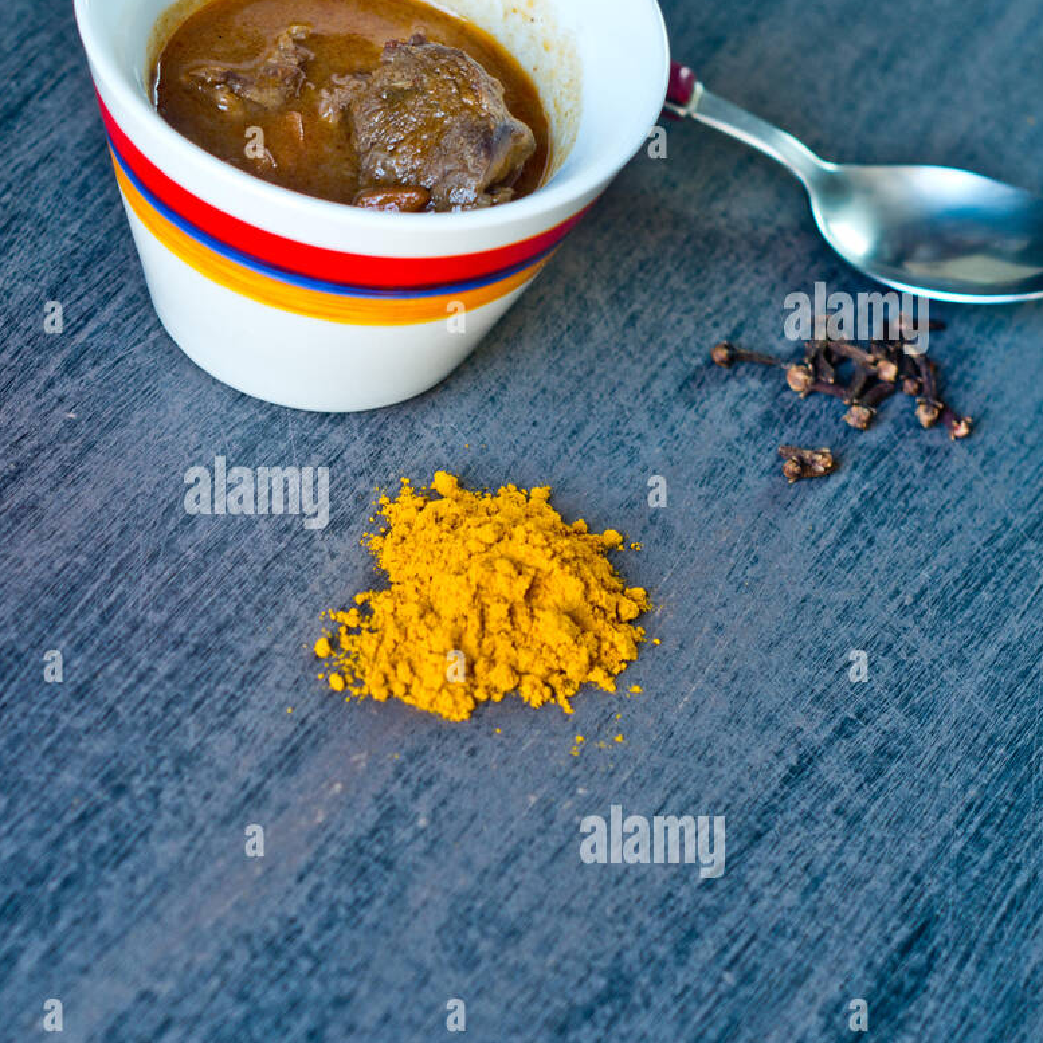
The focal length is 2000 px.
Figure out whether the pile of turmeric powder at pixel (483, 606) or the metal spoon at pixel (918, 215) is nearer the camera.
The pile of turmeric powder is in front.
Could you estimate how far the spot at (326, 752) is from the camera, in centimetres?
It's roughly 31.5 cm from the lens.
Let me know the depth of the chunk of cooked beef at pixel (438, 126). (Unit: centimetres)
It's roughly 31.1 cm from the lens.
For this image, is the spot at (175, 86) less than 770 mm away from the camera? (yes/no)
Yes.
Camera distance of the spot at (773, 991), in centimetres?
I'd say 30.7 cm.
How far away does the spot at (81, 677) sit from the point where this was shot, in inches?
It's roughly 12.5 in from the lens.
